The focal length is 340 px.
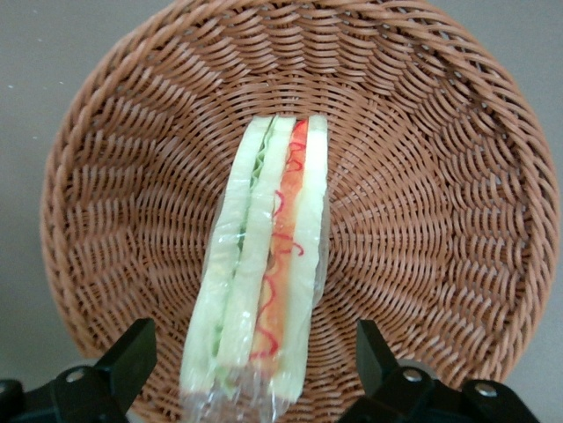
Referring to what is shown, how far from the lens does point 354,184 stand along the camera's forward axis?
0.23 m

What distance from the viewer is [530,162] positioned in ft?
0.57

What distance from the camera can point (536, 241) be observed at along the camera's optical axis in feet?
0.60

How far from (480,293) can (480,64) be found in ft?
0.44

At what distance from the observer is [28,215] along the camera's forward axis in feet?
0.83

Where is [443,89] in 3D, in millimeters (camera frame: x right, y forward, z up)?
(88, 187, 70)

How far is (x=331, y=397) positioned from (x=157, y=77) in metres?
0.24

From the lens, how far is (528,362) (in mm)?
259

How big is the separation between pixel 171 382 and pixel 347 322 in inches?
5.13

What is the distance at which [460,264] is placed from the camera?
22.7cm

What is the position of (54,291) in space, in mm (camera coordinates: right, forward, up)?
(-140, 206, -46)

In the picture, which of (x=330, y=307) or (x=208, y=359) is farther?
(x=330, y=307)

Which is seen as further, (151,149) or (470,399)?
(151,149)

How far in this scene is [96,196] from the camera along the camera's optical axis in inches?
8.34

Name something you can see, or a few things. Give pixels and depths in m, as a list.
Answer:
- sandwich [265,272]: 0.147 m

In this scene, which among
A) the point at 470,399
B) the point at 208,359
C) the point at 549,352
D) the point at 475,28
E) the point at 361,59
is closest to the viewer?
the point at 470,399

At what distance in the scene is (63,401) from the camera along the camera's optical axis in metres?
0.09

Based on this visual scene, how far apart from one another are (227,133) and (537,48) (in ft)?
0.68
